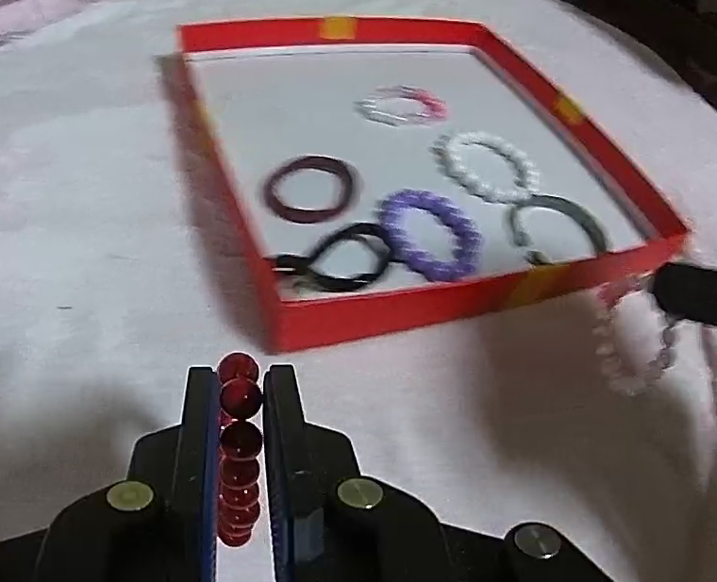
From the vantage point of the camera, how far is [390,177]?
12.72 inches

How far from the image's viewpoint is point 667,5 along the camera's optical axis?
80.4 cm

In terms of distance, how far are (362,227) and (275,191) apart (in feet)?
0.172

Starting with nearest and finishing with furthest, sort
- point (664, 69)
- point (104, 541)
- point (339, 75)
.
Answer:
point (104, 541) → point (339, 75) → point (664, 69)

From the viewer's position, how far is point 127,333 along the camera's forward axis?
0.756 ft

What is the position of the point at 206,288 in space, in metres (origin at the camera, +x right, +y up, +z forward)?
(-0.069, 0.001, 0.256)

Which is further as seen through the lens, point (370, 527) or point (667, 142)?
point (667, 142)

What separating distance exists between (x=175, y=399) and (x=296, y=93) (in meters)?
0.232

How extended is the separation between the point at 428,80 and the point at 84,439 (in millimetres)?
344

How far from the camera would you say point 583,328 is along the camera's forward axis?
0.282 metres

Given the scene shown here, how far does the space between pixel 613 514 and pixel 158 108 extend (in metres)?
0.340

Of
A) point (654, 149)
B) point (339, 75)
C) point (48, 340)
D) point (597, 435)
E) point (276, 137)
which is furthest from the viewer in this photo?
point (654, 149)

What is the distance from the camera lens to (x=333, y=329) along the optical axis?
0.235 metres

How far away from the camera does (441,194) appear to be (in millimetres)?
322

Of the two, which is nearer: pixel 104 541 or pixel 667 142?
pixel 104 541

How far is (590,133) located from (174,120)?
0.942 ft

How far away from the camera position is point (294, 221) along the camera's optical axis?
0.284 metres

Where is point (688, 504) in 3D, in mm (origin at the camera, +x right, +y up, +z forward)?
(160, -101, 228)

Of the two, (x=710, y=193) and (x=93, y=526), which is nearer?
(x=93, y=526)

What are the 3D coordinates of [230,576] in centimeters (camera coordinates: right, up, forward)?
(-3.9, -9.8, 17.7)

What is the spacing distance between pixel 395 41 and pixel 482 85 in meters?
0.079

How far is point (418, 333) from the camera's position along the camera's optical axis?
260mm

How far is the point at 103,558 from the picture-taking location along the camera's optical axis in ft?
0.199
